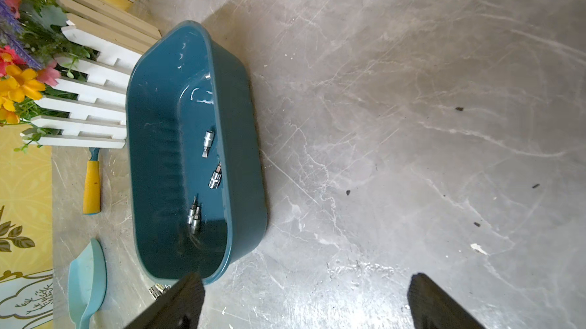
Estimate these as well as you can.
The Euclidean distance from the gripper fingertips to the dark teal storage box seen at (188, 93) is 0.308 m.
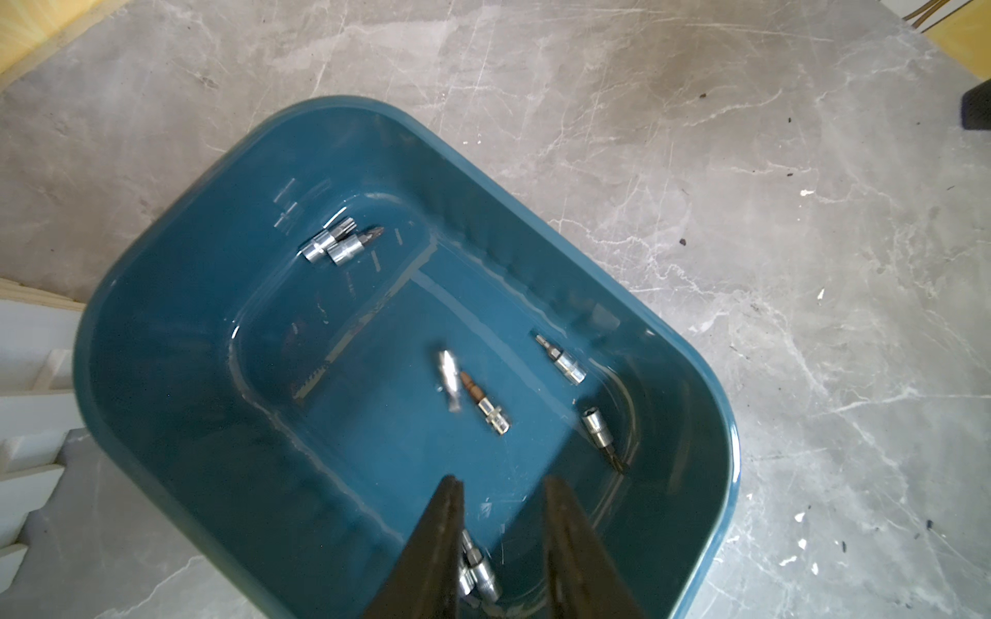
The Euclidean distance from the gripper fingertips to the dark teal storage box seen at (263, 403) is 0.151 m.
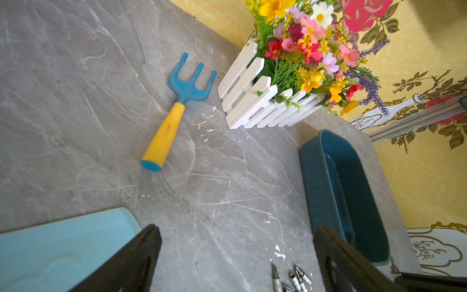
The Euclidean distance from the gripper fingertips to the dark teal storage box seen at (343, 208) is 0.416 m.
